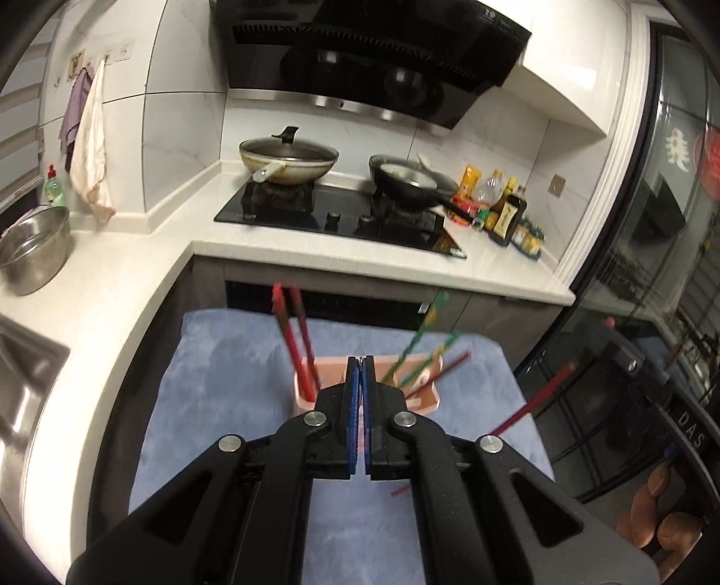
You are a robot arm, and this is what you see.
For the lidded wok at (288, 162) versus the surface at (574, 378), the deeper object is the surface at (574, 378).
Looking through the camera, the L-shaped white counter at (315, 243) is about 682 mm away.
Of the red chopstick at (536, 401) and the surface at (501, 234), the one in front from the camera's view is the red chopstick at (536, 401).
The surface at (311, 223) appears at a camera distance of 754 mm.
